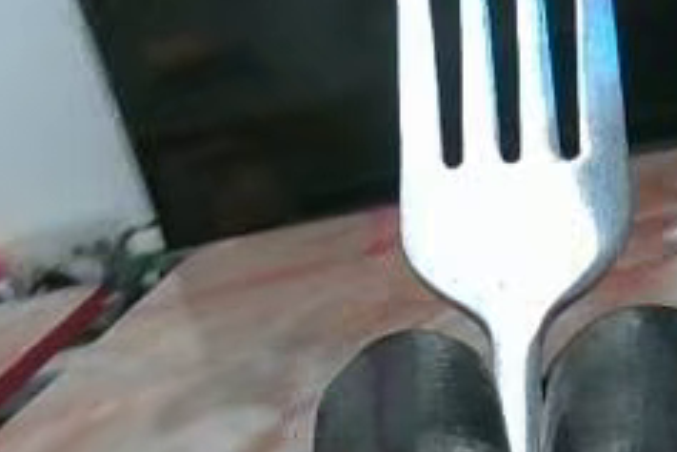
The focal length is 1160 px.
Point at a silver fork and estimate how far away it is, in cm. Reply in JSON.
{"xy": [507, 238], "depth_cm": 11.2}
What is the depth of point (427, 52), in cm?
12.5
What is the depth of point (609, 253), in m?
0.11
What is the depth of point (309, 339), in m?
0.69
